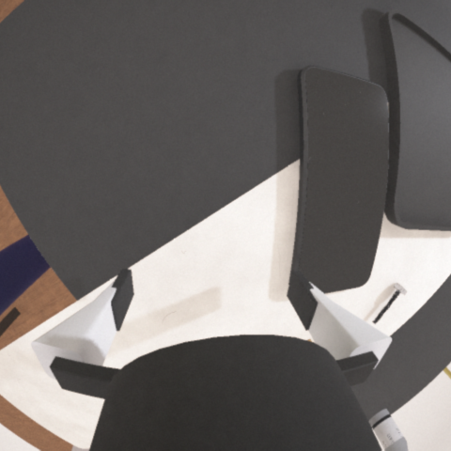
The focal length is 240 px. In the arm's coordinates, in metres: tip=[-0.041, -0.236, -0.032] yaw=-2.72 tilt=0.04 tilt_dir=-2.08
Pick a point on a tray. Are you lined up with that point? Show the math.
Tray: at (427, 131)
Going straight down, the gripper lands at: (209, 268)
Error right in the image ~ 0.173 m
Error up in the image ~ 0.108 m
Image right, in the arm's axes = (cos(yaw), sin(yaw)) = (cos(-2.72), sin(-2.72)) = (-0.912, -0.409)
Image up, in the arm's axes = (-sin(yaw), cos(yaw)) = (0.409, -0.912)
Move = error right * image right + error up * image up = 0.173 * (-0.912, -0.409) + 0.108 * (0.409, -0.912) = (-0.114, -0.169) m
Goal = tip + move = (-0.041, -0.236) + (-0.114, -0.169) = (-0.155, -0.405) m
Length of the move = sqrt((-0.114)**2 + (-0.169)**2) = 0.204 m
Lined up (within 0.02 m)? 0.204 >= 0.02, so no
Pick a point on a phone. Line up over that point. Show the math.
Phone: at (340, 178)
Going straight down, the gripper lands at: (209, 268)
Error right in the image ~ 0.073 m
Error up in the image ~ 0.058 m
Image right, in the arm's axes = (cos(yaw), sin(yaw)) = (cos(-2.72), sin(-2.72)) = (-0.912, -0.409)
Image up, in the arm's axes = (-sin(yaw), cos(yaw)) = (0.409, -0.912)
Move = error right * image right + error up * image up = 0.073 * (-0.912, -0.409) + 0.058 * (0.409, -0.912) = (-0.043, -0.083) m
Goal = tip + move = (-0.041, -0.236) + (-0.043, -0.083) = (-0.084, -0.319) m
Length of the move = sqrt((-0.043)**2 + (-0.083)**2) = 0.093 m
Already lined up (within 0.02 m)? 0.093 >= 0.02, so no
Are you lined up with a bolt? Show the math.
Bolt: at (395, 295)
Going straight down, the gripper lands at: (209, 268)
Error right in the image ~ 0.162 m
Error up in the image ~ -0.031 m
Image right, in the arm's axes = (cos(yaw), sin(yaw)) = (cos(-2.72), sin(-2.72)) = (-0.912, -0.409)
Image up, in the arm's axes = (-sin(yaw), cos(yaw)) = (0.409, -0.912)
Move = error right * image right + error up * image up = 0.162 * (-0.912, -0.409) + (-0.031) * (0.409, -0.912) = (-0.160, -0.038) m
Goal = tip + move = (-0.041, -0.236) + (-0.160, -0.038) = (-0.201, -0.274) m
Length of the move = sqrt((-0.160)**2 + (-0.038)**2) = 0.164 m
Lined up (within 0.02 m)? 0.164 >= 0.02, so no
